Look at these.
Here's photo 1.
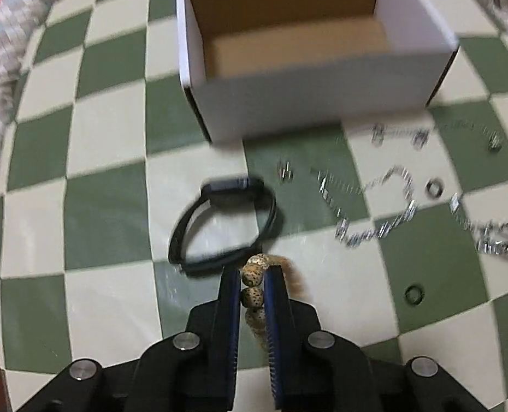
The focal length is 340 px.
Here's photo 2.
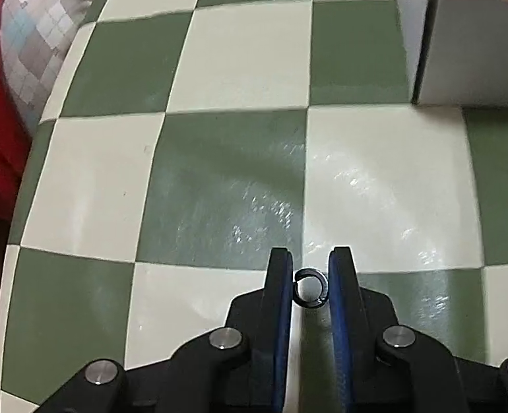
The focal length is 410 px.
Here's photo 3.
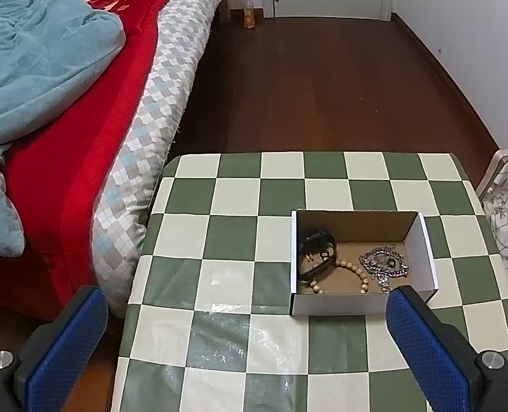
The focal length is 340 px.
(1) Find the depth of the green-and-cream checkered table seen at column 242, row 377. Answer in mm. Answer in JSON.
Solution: {"answer_mm": 377}
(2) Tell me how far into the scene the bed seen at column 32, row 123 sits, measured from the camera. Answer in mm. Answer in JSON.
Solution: {"answer_mm": 583}
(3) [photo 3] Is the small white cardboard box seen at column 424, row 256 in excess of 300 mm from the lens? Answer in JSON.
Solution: {"answer": true}
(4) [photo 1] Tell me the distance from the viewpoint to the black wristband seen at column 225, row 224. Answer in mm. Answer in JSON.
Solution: {"answer_mm": 225}
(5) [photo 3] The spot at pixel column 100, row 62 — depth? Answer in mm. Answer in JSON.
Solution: {"answer_mm": 743}
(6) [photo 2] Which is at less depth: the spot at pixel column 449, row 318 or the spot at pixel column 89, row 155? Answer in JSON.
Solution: {"answer": "spot at pixel column 449, row 318"}
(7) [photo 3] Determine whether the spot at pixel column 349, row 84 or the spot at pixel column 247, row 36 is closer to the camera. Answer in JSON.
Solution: {"answer": "spot at pixel column 349, row 84"}
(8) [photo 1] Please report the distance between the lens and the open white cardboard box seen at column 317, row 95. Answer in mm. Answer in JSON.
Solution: {"answer_mm": 208}
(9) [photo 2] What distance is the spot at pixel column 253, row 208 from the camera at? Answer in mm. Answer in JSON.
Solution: {"answer_mm": 178}
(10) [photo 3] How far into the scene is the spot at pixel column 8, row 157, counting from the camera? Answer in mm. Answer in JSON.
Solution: {"answer_mm": 559}
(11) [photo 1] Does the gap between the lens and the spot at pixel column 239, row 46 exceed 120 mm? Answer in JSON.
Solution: {"answer": true}
